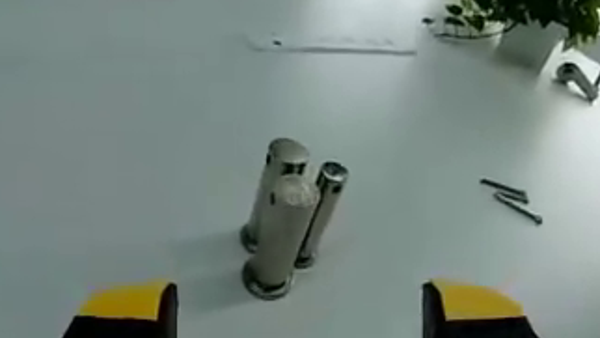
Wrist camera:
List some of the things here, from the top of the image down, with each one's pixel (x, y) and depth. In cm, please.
1. white power strip: [265, 43]; 46.2 cm
2. silver metal cylinder: [286, 157]; 17.7 cm
3. silver metal cylinder: [330, 182]; 17.6 cm
4. silver metal cylinder: [287, 211]; 15.9 cm

